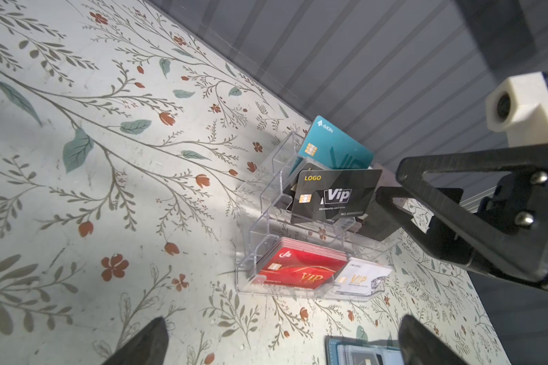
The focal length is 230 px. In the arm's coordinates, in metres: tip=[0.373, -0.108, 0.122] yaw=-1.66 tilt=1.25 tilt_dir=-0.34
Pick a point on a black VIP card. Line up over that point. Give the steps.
Black VIP card: at (333, 193)
Going straight down, the gripper lands at: (183, 364)
Offset right in the picture ~ 0.080 m
Offset up in the picture ~ 0.125 m
Picture right, in the arm's axes = (cos(yaw), sin(yaw)) = (cos(-1.66), sin(-1.66)) = (-0.089, -0.996)
Picture up, in the arm's axes = (-sin(yaw), cos(yaw)) = (0.996, -0.089)
Move = offset right * picture right + offset up * picture up = 0.080 * (-0.089, -0.996) + 0.125 * (0.996, -0.089) = (0.117, -0.091) m
Target = tip + move = (0.373, -0.108) + (0.117, -0.091) = (0.490, -0.199) m
Distance to move = sqrt(0.117**2 + (-0.091)**2) = 0.148 m
Lined up already (within 0.02 m)? 0.148 >= 0.02, so no
